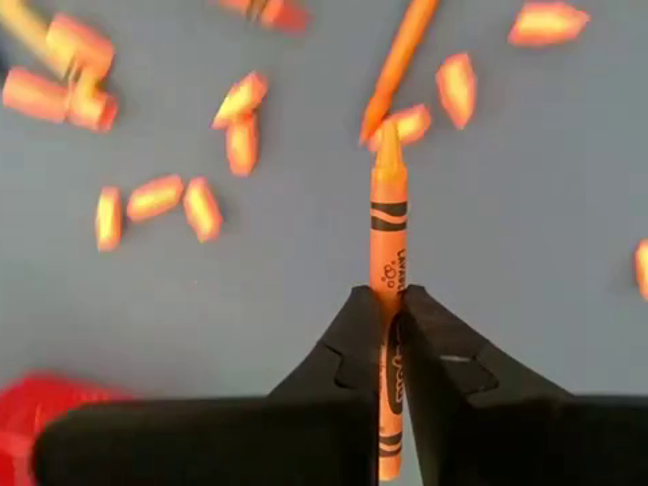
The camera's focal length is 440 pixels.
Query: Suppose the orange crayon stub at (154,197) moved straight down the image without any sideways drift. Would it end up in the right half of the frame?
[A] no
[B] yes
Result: [A] no
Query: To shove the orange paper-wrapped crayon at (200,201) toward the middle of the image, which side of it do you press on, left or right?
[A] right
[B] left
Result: [B] left
